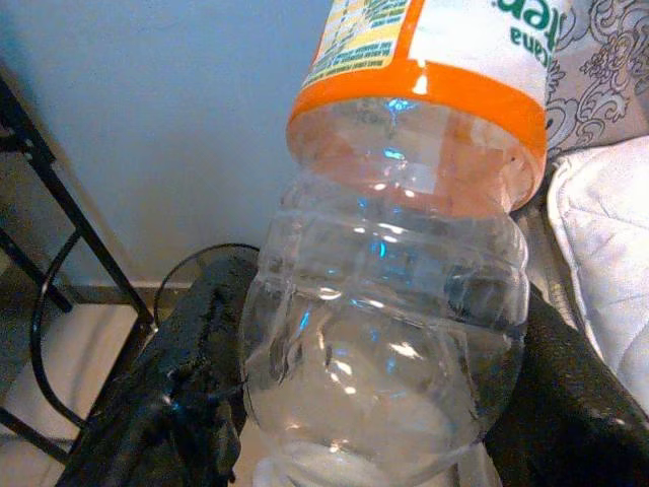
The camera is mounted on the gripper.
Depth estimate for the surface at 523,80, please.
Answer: About 7.0 centimeters.
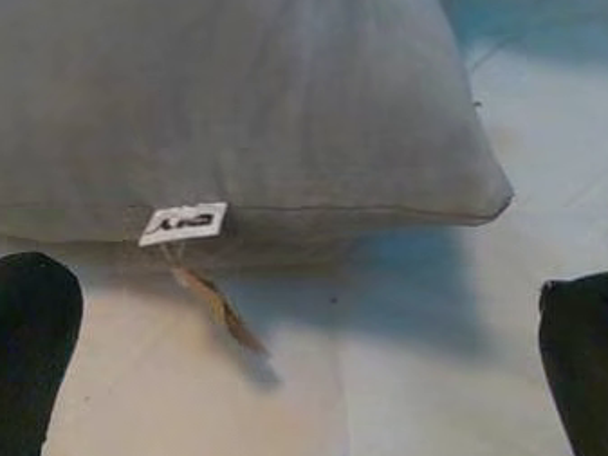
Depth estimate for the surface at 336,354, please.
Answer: About 28.5 centimeters.
